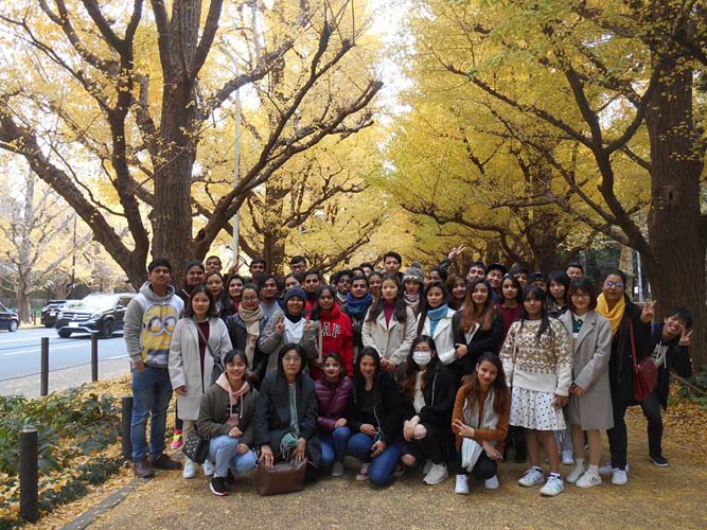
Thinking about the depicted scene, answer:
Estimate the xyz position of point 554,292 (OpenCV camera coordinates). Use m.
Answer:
(1.99, 0.27, 5.29)

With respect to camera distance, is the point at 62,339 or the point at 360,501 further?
the point at 62,339

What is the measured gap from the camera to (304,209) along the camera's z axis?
1816 centimetres

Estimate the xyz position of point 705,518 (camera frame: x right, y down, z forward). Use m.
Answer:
(2.54, 1.83, 3.85)

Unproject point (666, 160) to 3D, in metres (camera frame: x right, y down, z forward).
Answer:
(4.72, -1.58, 8.08)

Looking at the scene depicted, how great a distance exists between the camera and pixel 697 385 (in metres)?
7.74

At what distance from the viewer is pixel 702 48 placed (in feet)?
18.1

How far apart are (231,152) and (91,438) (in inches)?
421

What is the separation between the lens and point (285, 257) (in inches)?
743

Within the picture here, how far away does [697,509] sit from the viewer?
4.02 metres

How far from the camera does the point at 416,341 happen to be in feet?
15.8

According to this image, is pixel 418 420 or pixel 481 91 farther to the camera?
pixel 481 91

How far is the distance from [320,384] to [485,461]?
1.58m

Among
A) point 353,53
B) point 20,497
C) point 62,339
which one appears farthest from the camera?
point 62,339

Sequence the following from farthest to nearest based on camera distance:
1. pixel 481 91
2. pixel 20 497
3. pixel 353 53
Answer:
pixel 353 53 > pixel 481 91 > pixel 20 497

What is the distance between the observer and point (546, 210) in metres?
11.8

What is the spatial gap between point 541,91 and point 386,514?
22.5ft

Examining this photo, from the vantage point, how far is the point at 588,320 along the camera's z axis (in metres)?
4.54

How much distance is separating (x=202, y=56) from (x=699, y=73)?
7538 mm

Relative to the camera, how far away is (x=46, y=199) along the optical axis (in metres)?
30.6

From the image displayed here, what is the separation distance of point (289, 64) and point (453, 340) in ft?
37.5

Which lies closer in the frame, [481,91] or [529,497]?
[529,497]

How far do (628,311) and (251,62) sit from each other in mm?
8526
